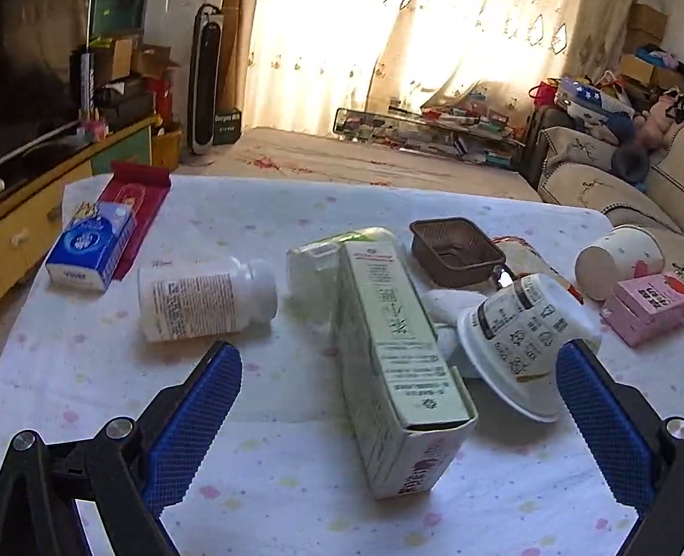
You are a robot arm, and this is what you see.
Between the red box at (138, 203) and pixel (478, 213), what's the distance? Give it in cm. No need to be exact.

It's about 34 cm.

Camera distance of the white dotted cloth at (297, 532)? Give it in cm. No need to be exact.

About 15 cm.

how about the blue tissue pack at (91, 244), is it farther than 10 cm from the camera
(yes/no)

Yes.

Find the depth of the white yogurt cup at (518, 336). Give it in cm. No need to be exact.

The white yogurt cup at (518, 336) sits about 20 cm away.

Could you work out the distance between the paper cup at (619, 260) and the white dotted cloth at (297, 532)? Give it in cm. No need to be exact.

Around 35 cm, point to point.

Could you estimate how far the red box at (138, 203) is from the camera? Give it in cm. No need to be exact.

Estimated at 32 cm.

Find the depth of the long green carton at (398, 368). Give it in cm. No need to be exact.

Close to 16 cm.

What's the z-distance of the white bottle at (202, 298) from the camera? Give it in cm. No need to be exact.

I'd say 21 cm.

